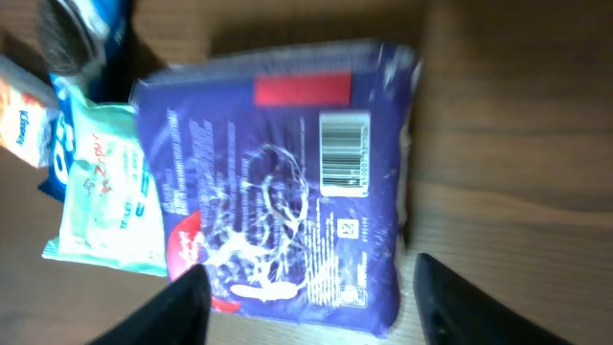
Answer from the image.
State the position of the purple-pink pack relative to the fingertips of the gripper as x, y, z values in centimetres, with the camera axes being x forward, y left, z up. [2.9, 1.3, 5.0]
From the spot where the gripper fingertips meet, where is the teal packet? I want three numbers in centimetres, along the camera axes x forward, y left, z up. [10.1, 12.2, -0.2]
